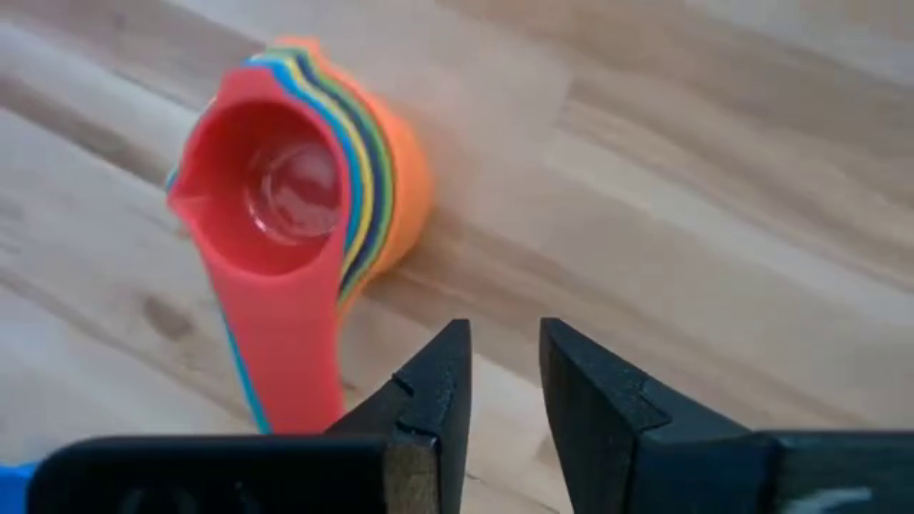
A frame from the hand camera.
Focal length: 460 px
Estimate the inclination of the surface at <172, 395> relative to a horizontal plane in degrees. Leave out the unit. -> 0
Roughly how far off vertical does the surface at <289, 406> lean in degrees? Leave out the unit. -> 79
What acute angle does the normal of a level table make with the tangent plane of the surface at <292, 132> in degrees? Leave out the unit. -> 42
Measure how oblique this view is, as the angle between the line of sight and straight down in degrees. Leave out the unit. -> 16
